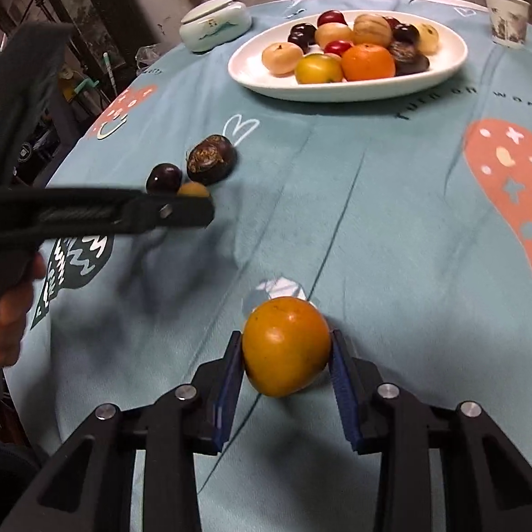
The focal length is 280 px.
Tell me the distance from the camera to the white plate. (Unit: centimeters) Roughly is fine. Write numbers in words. Twenty-five centimetres.
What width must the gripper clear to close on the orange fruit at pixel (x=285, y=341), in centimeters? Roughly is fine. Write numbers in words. Four centimetres.
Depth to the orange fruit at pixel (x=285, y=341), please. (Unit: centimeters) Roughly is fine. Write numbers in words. Ten centimetres.
